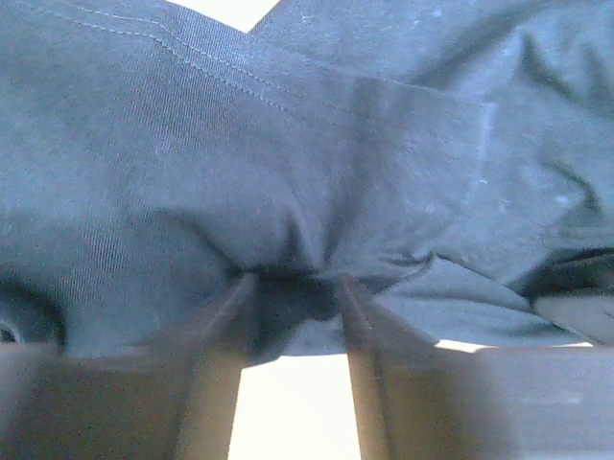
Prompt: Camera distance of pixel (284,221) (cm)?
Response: Roughly 14.4 centimeters.

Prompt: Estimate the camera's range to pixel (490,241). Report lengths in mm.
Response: Maybe 177 millimeters.

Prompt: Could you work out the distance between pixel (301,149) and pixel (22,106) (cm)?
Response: roughly 9.3 centimeters

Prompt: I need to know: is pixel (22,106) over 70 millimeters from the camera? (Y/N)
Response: Y

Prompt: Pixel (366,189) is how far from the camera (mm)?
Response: 148 millimeters.

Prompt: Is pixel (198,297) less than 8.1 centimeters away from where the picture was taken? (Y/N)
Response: N

